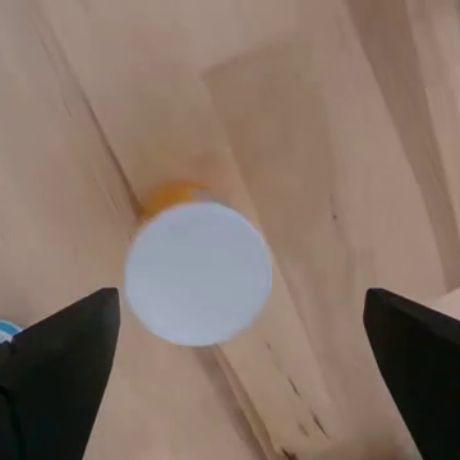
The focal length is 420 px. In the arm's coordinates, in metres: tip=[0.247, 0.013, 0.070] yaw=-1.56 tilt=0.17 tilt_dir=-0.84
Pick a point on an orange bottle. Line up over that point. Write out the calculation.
Orange bottle: pixel (199, 271)
Where the gripper would land: (233, 276)
Gap right in the image ≈ -0.011 m
Gap up in the image ≈ 0.002 m
Image right, in the arm's axes = (cos(yaw), sin(yaw)) = (cos(-1.56), sin(-1.56)) = (0.011, -1.000)
Image up, in the arm's axes = (-sin(yaw), cos(yaw)) = (1.000, 0.011)
Move = gap right × image right + gap up × image up = -0.011 × (0.011, -1.000) + 0.002 × (1.000, 0.011) = (0.002, 0.011) m
New position = tip + move = (0.247, 0.013) + (0.002, 0.011) = (0.249, 0.024) m
Length of the move = √(0.002² + 0.011²) = 0.011 m
Already lined up (within 0.02 m)? 0.011 < 0.02, so yes
